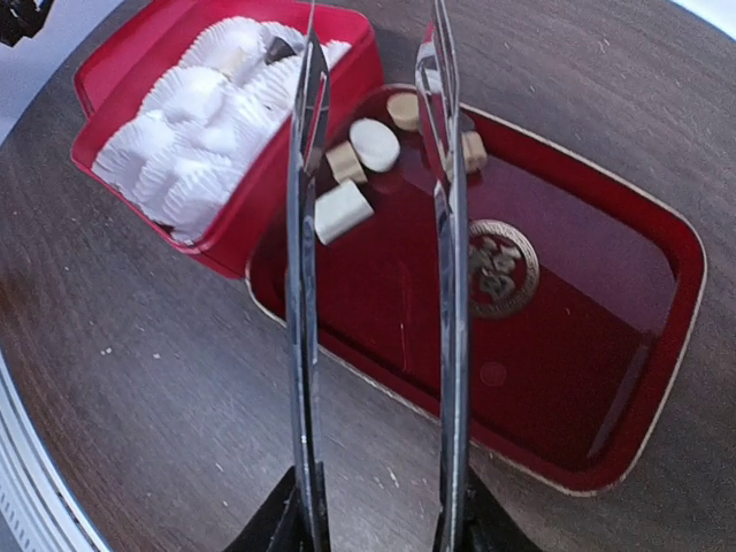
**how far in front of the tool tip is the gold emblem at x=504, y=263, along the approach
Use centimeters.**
About 13.1 cm, forward only.

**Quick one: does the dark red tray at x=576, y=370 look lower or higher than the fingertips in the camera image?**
In the camera image, the dark red tray at x=576, y=370 appears higher than the fingertips.

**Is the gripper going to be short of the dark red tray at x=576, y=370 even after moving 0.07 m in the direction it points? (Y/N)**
Y.

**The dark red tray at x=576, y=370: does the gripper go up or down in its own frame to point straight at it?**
Shift down.

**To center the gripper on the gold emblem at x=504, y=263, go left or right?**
The answer is right.

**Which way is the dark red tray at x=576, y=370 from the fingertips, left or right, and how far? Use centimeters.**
Close to 10.7 cm right.

